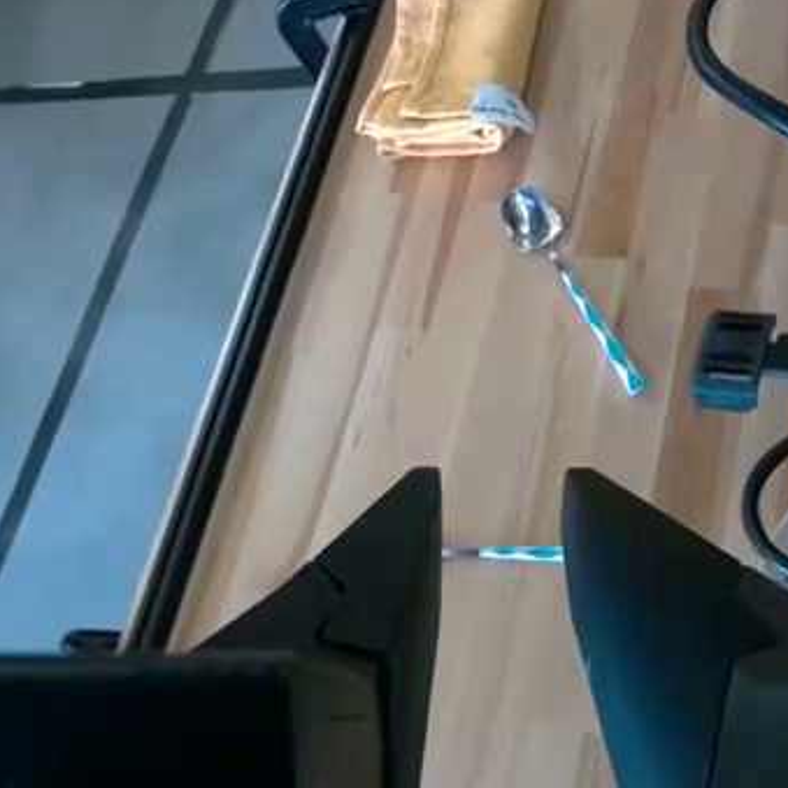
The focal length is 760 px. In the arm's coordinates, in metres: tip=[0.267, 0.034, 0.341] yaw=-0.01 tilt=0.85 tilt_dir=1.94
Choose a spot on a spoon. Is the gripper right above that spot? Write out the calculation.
Spoon: at (570, 277)
Going straight down, the gripper lands at: (722, 660)
Gap right in the picture ≈ -0.062 m
Gap up in the picture ≈ 0.248 m
Picture right, in the arm's axes = (cos(yaw), sin(yaw)) = (cos(-0.01), sin(-0.01)) = (1.000, -0.010)
Picture up, in the arm's axes = (-sin(yaw), cos(yaw)) = (0.010, 1.000)
Move = gap right * picture right + gap up * picture up = -0.062 * (1.000, -0.010) + 0.248 * (0.010, 1.000) = (-0.060, 0.249) m
Goal = tip + move = (0.267, 0.034) + (-0.060, 0.249) = (0.207, 0.283) m
Distance to move = sqrt((-0.060)^2 + 0.249^2) = 0.256 m
Lined up (within 0.02 m)? 0.256 >= 0.02, so no
